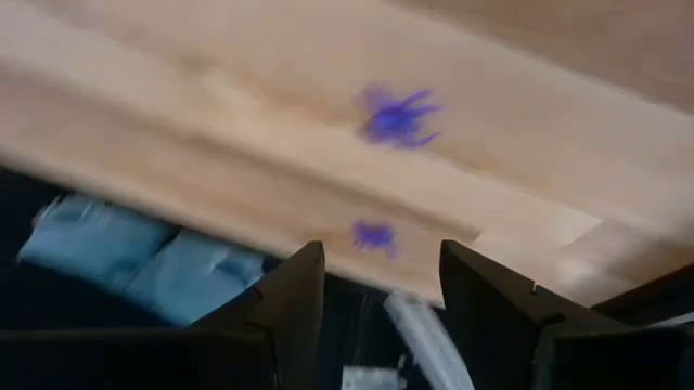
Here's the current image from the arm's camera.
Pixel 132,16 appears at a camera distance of 12.9 centimeters.
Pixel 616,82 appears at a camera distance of 10.6 centimeters.
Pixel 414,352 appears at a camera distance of 25.2 centimeters.
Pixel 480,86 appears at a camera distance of 11.8 centimeters.
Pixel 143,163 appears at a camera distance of 20.1 centimeters.
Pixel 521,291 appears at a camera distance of 7.1 centimeters.
